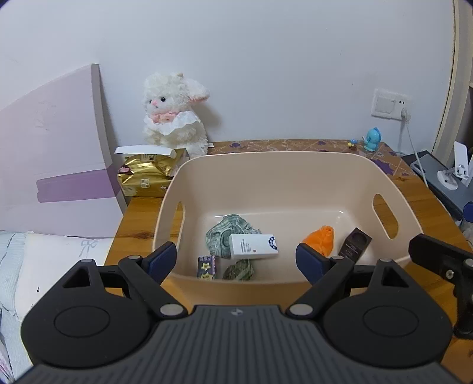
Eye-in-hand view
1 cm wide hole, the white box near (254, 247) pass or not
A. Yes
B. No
B
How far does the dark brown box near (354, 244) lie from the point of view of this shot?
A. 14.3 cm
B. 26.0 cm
B
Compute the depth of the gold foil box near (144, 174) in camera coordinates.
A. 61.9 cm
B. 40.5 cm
B
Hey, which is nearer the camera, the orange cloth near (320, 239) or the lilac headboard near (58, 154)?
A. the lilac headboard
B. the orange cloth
B
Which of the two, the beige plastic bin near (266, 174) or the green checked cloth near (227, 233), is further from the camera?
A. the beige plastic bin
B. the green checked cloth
A
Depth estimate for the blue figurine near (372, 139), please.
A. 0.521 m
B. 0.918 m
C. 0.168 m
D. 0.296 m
A
